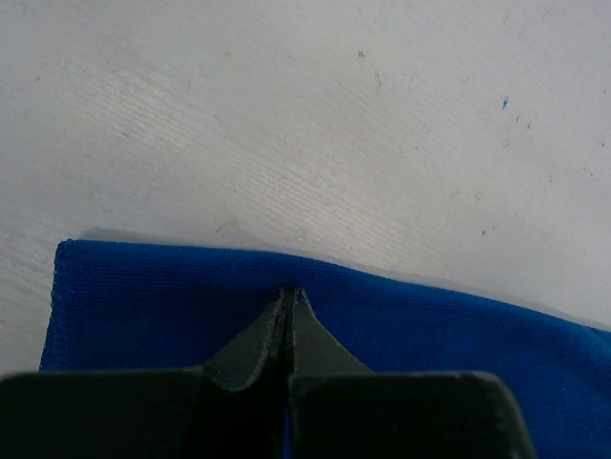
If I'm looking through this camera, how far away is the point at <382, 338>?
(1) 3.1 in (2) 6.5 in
(2)
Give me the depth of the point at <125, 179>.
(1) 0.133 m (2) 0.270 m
(1)
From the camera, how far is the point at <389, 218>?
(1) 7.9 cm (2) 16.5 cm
(2)
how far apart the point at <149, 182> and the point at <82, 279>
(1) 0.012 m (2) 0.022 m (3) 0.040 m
(3)
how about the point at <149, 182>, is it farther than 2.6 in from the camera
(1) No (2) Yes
(2)
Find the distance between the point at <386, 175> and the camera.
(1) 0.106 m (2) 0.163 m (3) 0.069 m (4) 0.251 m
(2)
